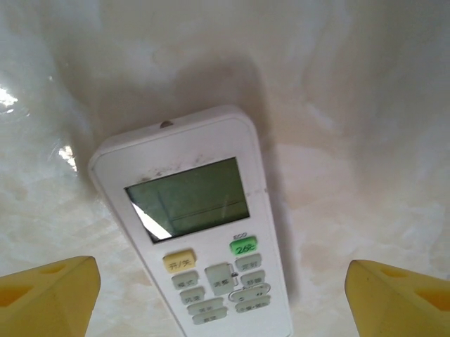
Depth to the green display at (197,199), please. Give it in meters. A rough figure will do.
0.10 m
